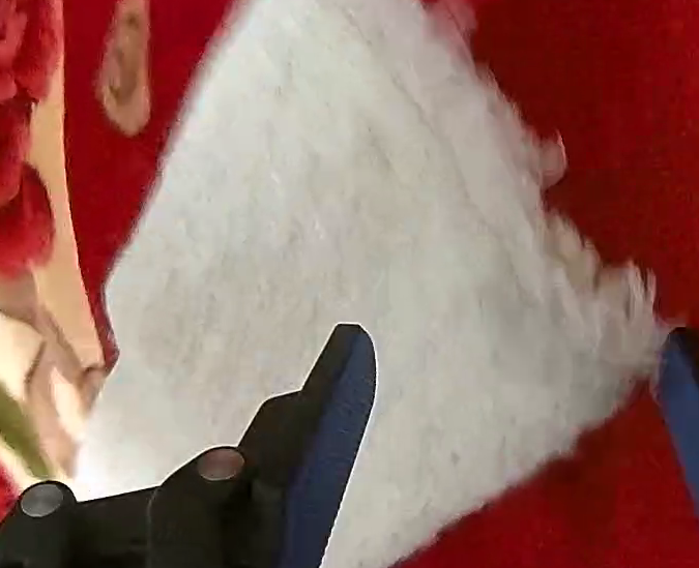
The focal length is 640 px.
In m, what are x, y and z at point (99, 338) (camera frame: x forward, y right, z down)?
(0.236, -0.099, 0.024)

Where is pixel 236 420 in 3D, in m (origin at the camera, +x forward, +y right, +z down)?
(0.179, -0.033, 0.039)

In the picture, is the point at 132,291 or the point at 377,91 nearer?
the point at 377,91

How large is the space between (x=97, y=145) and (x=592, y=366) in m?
0.174

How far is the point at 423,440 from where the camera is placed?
0.485ft

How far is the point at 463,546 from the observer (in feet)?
0.517

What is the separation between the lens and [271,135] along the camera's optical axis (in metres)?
0.151

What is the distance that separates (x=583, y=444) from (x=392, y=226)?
6.4 centimetres

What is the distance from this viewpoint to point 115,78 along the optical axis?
19.4 cm

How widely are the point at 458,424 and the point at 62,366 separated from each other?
0.206 meters

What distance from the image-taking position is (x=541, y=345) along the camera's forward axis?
0.127 meters

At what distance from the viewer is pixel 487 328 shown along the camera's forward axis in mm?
133

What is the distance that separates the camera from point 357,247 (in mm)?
146

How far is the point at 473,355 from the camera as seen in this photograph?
13.6cm

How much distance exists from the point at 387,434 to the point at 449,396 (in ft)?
0.067

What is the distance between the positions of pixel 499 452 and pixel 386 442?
0.091 ft

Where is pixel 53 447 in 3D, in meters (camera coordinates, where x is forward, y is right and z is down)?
(0.329, -0.173, 0.097)

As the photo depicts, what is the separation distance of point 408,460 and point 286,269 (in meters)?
0.055

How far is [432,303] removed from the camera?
138mm

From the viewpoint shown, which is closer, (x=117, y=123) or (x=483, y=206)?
(x=483, y=206)

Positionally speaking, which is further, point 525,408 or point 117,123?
point 117,123
